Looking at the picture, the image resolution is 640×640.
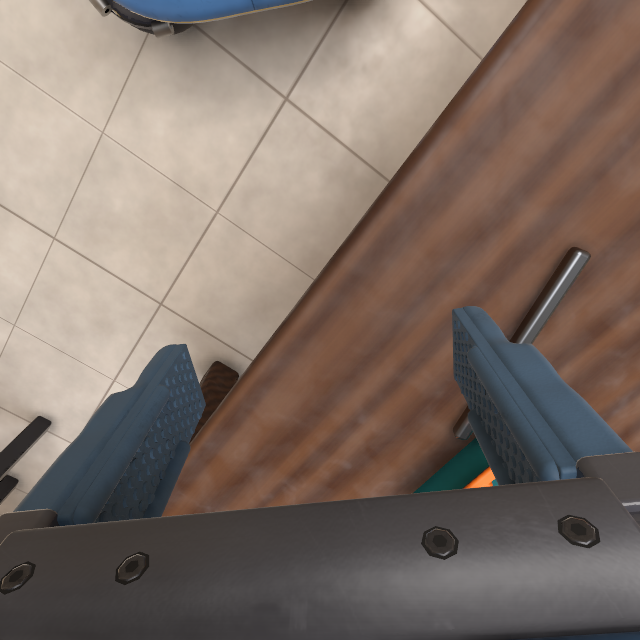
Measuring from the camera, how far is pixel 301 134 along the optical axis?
992 mm

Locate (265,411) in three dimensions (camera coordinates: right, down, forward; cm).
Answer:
(-5.9, 9.9, 44.7)

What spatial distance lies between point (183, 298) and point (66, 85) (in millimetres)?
565

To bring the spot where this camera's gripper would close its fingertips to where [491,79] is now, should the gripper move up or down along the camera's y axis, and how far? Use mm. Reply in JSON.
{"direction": "up", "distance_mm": 198}

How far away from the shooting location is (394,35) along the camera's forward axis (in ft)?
2.973

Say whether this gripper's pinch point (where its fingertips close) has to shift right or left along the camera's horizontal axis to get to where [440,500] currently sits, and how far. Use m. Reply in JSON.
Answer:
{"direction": "right", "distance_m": 0.017}

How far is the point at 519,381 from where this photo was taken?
0.100m

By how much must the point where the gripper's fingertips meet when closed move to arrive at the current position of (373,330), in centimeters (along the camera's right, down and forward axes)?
(5.2, -0.4, 25.1)

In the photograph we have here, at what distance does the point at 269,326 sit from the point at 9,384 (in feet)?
2.820

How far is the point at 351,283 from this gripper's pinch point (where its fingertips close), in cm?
23.9

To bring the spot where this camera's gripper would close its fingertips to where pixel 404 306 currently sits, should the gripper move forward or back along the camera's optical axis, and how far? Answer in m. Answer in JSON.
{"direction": "forward", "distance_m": 0.240}

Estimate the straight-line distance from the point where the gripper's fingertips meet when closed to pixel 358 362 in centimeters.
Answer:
27.1

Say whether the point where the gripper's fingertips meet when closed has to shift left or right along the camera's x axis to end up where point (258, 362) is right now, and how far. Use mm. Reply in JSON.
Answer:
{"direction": "left", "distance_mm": 64}

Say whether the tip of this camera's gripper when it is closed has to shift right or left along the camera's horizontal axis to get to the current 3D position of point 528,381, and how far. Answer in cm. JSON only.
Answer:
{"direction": "right", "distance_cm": 4.9}

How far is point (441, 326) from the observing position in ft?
1.315

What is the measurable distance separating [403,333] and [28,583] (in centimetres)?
36.8

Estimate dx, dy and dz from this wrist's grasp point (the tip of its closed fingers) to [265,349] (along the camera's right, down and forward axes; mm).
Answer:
(-56, 16, 270)

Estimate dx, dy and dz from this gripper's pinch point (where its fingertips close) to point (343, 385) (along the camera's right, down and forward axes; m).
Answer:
(0.024, 0.054, 0.278)

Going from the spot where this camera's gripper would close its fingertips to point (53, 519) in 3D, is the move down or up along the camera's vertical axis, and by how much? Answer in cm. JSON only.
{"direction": "down", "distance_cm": 2.5}

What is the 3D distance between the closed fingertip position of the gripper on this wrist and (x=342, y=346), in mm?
261
